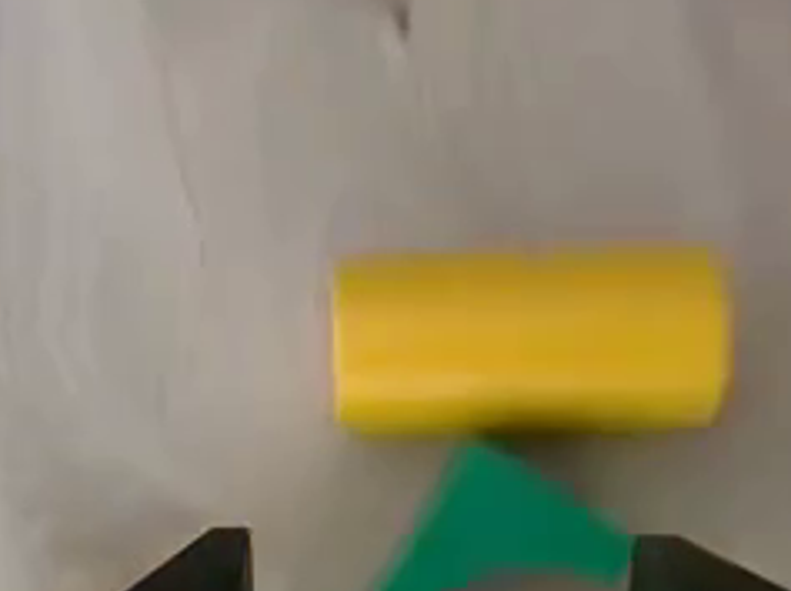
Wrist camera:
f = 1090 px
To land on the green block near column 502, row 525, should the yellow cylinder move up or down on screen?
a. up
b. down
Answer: b
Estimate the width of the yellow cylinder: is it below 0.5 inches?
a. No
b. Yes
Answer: a
